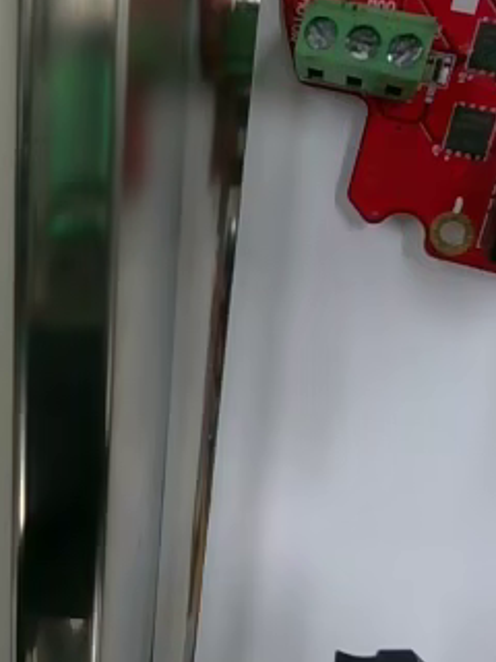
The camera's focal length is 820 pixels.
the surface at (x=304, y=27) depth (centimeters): 9.4
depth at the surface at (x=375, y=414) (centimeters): 12.5
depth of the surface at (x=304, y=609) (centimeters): 13.6
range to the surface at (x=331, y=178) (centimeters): 11.4
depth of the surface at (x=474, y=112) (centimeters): 10.6
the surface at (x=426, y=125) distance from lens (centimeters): 10.8
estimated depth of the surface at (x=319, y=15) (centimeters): 9.3
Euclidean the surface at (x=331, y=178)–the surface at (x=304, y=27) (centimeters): 2.5
